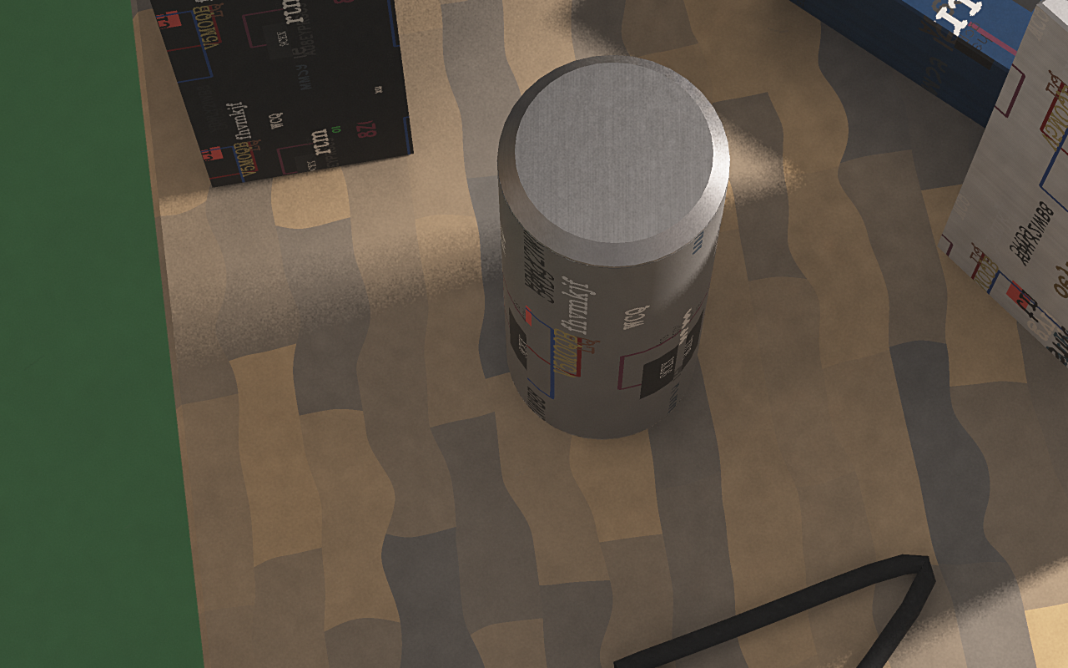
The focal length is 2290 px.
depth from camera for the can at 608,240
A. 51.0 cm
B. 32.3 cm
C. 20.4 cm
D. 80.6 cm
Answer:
A. 51.0 cm
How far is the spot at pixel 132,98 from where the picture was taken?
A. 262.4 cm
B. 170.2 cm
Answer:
B. 170.2 cm
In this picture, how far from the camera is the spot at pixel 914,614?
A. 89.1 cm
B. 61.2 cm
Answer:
B. 61.2 cm
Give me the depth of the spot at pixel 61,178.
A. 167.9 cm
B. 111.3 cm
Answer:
A. 167.9 cm
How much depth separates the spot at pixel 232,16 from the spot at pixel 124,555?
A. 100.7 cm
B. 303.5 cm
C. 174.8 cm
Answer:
A. 100.7 cm
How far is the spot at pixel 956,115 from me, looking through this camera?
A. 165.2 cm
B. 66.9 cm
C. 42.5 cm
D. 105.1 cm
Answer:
B. 66.9 cm
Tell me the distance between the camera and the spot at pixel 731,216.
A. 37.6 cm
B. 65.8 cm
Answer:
B. 65.8 cm
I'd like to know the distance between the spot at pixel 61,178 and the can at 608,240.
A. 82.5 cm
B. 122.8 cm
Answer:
B. 122.8 cm
